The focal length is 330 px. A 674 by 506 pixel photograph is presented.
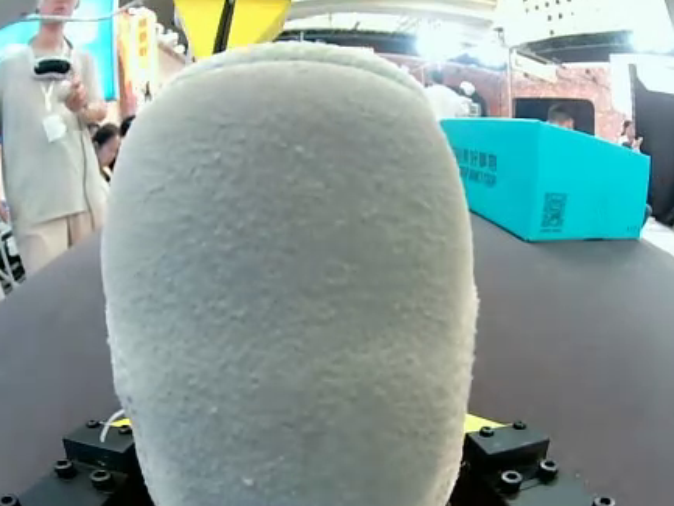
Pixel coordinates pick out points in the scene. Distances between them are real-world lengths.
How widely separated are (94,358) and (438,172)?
0.218 metres

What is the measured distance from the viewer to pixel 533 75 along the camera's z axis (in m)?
4.430

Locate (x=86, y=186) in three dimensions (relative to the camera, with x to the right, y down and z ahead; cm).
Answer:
(-86.5, -26.6, 88.9)

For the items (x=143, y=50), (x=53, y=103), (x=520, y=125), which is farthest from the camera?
(x=143, y=50)

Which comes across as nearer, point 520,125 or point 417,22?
point 520,125

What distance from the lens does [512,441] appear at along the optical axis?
65mm

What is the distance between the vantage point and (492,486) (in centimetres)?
5.4

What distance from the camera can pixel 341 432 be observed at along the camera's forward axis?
43 millimetres

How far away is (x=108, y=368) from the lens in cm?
15.3

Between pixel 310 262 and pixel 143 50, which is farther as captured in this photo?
pixel 143 50

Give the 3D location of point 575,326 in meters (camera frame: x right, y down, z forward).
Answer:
(0.171, 0.045, 0.184)

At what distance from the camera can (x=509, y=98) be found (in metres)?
4.776

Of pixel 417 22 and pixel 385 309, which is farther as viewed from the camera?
pixel 417 22

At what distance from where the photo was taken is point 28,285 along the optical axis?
0.894ft

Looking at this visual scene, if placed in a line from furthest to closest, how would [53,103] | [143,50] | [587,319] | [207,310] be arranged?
[143,50] > [53,103] > [587,319] > [207,310]

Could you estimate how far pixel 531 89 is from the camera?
4532mm

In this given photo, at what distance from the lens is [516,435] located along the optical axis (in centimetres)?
6.8

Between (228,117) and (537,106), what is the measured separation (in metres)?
5.606

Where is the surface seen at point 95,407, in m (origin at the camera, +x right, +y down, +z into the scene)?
(-0.126, 0.078, 0.123)

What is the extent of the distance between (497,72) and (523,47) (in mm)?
802

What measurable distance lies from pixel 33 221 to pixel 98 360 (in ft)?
3.070

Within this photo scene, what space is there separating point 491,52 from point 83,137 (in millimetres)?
6149
